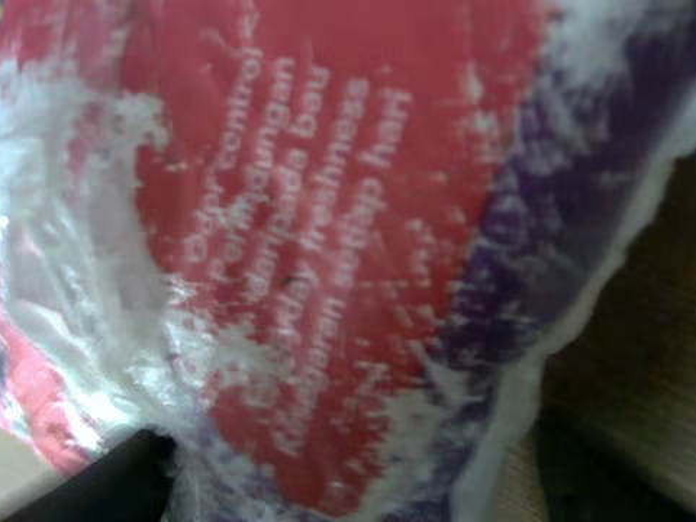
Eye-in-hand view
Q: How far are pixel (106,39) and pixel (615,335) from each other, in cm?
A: 9.7 centimeters
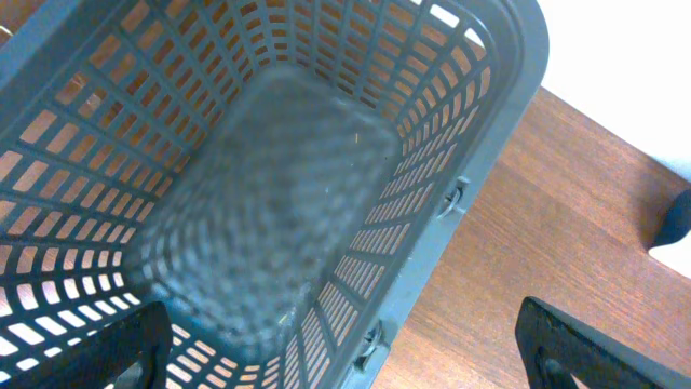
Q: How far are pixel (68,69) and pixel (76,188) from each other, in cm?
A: 13.6 centimeters
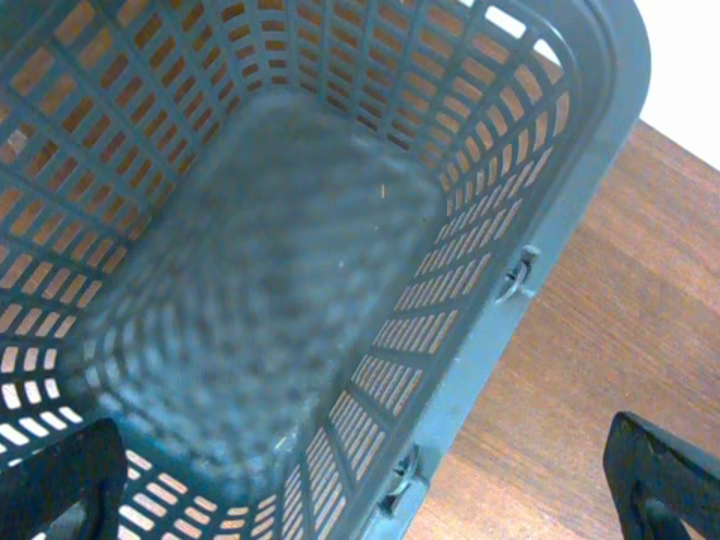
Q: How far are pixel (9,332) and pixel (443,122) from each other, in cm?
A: 37.5 centimeters
